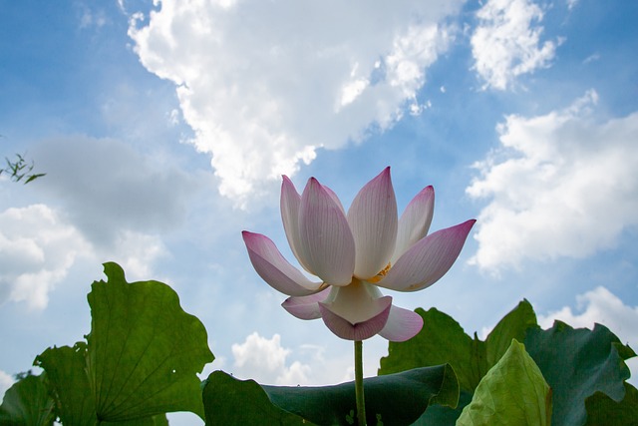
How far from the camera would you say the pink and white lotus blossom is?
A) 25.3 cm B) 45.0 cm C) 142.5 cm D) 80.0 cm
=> D) 80.0 cm
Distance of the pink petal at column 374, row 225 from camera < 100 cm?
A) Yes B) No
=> A) Yes
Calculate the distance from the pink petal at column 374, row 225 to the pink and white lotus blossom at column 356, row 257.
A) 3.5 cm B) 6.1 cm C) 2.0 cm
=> A) 3.5 cm
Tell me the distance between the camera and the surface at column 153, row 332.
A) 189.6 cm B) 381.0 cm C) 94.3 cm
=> C) 94.3 cm
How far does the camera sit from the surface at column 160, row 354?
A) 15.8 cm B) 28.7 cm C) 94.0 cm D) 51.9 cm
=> C) 94.0 cm
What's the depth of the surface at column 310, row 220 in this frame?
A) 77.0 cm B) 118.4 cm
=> A) 77.0 cm
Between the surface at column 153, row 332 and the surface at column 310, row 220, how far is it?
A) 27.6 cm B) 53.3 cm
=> A) 27.6 cm
